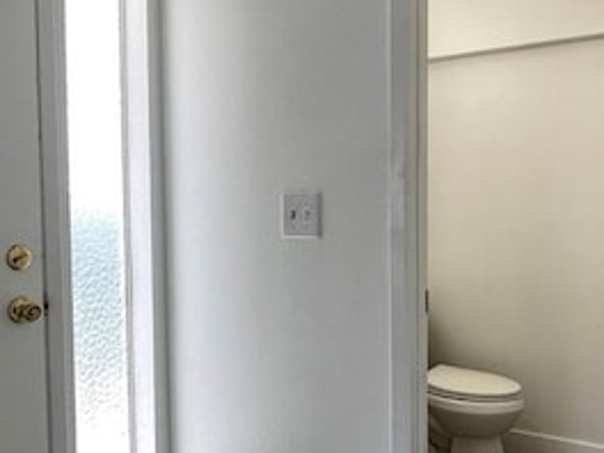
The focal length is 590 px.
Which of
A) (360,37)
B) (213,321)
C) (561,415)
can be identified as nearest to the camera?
(360,37)

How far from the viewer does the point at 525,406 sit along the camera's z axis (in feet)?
9.17

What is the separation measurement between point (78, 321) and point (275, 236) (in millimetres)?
624

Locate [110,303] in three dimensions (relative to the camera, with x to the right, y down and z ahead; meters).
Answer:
(-0.57, 0.23, 1.83)

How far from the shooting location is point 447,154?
9.85ft

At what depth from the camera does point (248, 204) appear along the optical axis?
5.55 feet

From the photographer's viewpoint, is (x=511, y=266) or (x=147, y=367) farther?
(x=511, y=266)

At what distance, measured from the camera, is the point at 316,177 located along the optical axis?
155cm

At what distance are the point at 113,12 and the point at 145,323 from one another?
95cm

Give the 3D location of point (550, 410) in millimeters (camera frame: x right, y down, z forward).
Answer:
(1209, 888, 2744)

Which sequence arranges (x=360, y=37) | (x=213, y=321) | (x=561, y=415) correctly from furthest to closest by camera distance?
(x=561, y=415)
(x=213, y=321)
(x=360, y=37)

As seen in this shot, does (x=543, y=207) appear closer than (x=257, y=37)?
No

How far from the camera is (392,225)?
142 cm

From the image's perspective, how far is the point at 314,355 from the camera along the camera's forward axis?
1.59m

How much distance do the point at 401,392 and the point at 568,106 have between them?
1832 mm

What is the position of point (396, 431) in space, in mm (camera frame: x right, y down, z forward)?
(243, 509, 1439)

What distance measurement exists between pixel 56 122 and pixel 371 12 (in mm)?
853

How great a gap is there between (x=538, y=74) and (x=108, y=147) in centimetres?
198

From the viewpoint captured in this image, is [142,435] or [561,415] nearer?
[142,435]

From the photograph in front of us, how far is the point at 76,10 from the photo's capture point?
171 centimetres

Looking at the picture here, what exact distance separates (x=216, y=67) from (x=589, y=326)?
6.70ft

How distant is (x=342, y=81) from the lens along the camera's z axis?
150cm

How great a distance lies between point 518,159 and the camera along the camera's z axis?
9.15ft
